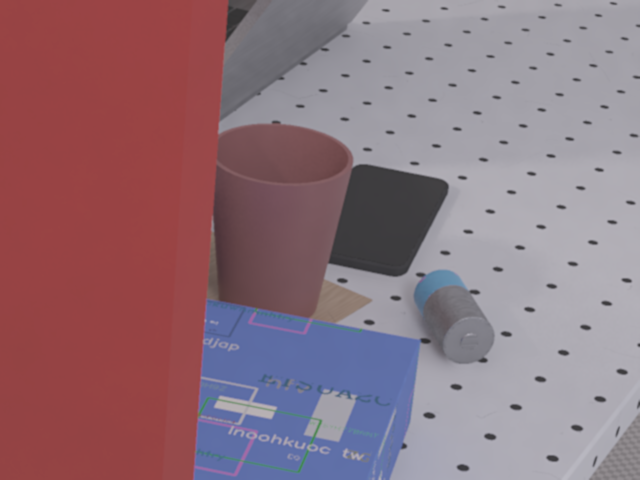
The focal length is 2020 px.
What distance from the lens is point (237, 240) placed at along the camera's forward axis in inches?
47.78

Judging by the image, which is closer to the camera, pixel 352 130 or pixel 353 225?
pixel 353 225

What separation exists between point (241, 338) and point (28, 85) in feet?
1.783

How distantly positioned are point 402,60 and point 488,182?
0.227 meters

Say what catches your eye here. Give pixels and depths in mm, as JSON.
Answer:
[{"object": "phone", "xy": [385, 219], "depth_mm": 1371}]

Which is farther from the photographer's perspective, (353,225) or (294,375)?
(353,225)

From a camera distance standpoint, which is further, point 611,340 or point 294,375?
point 611,340

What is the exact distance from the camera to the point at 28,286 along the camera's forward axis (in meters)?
0.611

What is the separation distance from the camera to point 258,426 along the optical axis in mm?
1036

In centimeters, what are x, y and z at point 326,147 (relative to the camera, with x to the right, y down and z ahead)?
(0.4, -5.7, 125.1)

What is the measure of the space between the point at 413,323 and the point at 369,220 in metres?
0.125

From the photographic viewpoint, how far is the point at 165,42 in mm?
553

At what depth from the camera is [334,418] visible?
1.050m

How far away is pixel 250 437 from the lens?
1.027 m

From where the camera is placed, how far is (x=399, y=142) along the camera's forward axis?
4.941 feet

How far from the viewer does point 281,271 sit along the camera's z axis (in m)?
1.218

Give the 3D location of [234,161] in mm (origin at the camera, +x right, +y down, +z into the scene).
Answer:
(-53, -49, 1253)

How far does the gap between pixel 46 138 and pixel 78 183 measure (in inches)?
0.63
